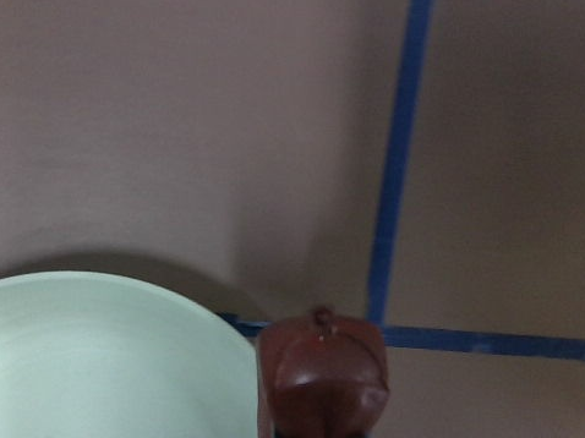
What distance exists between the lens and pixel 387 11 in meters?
0.24

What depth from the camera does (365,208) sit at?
0.25 m

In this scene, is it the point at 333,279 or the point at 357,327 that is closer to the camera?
the point at 357,327

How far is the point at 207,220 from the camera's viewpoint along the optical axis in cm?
24.6

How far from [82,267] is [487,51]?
0.20 meters

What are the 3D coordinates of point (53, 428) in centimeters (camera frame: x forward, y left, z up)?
(24.4, 10.6, -9.3)

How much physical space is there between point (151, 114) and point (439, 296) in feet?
0.49

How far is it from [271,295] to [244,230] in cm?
3.2

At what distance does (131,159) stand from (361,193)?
100 mm

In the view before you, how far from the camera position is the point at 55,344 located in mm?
240

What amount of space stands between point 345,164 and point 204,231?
68 mm

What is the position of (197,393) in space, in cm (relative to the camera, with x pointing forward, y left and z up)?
(24.8, 4.2, -7.8)

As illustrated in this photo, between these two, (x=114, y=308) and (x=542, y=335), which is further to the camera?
(x=542, y=335)

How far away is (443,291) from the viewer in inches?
10.24

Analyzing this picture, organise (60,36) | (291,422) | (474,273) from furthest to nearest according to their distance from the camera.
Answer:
1. (474,273)
2. (60,36)
3. (291,422)

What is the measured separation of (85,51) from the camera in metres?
0.23

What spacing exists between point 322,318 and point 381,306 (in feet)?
0.34

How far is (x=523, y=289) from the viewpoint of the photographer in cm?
26.4

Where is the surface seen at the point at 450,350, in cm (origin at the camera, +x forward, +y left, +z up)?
(26.3, -7.3, -6.1)

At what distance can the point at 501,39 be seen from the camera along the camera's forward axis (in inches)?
9.90

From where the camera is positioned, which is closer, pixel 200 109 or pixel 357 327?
pixel 357 327

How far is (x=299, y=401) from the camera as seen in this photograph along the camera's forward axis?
14.5 centimetres

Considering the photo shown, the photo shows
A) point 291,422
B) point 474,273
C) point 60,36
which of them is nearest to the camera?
point 291,422
